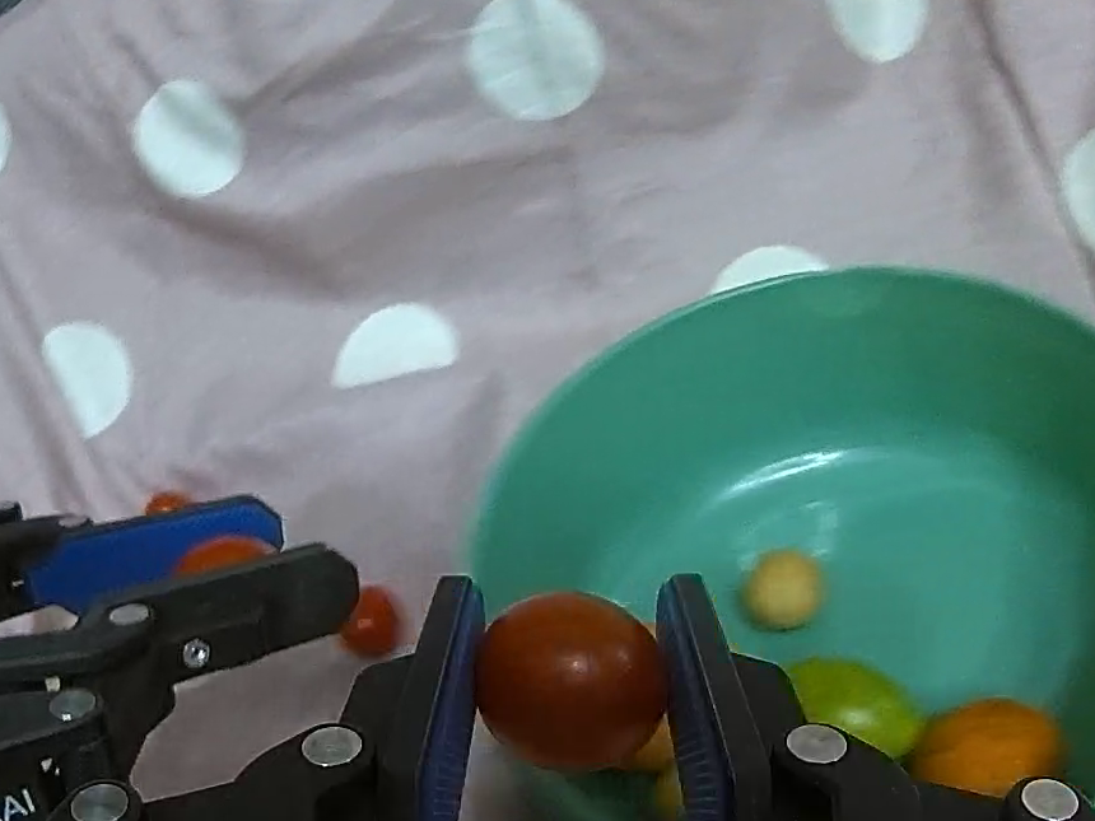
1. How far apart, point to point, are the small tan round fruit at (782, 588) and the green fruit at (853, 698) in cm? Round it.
Roughly 5 cm.
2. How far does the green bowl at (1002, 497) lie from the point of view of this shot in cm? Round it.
I'd say 25 cm.
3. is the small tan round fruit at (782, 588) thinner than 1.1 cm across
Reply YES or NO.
NO
